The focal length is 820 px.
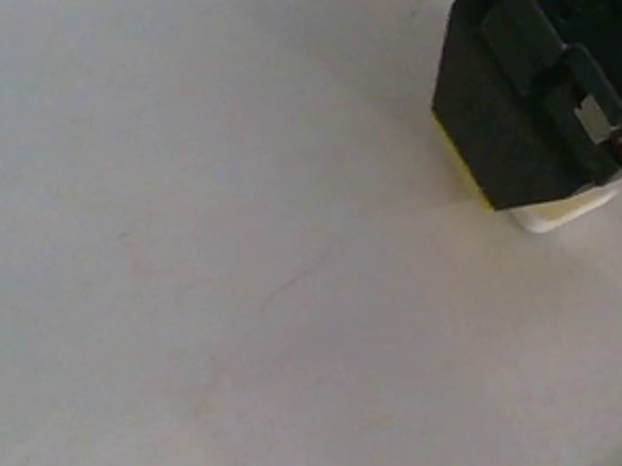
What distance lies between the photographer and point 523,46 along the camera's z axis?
178 mm

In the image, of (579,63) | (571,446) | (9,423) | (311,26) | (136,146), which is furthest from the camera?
(311,26)

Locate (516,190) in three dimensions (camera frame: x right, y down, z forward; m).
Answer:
(0.056, -0.011, 0.219)

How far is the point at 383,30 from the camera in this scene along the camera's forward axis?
0.975 ft

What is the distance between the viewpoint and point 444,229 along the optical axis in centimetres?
26.3

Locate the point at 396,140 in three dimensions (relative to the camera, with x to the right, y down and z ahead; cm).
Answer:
(2.9, -3.1, 27.6)

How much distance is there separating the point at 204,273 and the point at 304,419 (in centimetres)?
5.2

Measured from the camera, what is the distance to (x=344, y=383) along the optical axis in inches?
9.17

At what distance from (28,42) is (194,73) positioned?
5.1 centimetres

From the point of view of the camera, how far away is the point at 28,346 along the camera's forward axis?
224mm

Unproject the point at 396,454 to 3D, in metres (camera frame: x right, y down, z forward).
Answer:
(0.024, 0.062, 0.226)

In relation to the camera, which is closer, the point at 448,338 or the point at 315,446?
the point at 315,446

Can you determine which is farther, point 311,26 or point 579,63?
point 311,26

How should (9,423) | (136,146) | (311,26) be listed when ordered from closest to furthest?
(9,423)
(136,146)
(311,26)

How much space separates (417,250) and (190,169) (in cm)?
7.4

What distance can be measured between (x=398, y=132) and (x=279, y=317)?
8.0 centimetres

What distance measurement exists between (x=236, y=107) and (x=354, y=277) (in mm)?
69

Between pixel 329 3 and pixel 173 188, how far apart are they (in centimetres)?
9.5

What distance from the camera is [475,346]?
9.66 inches

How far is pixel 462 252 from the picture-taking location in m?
0.260

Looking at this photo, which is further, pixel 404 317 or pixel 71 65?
pixel 71 65

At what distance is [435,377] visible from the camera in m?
0.239

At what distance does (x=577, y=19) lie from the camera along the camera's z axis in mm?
171
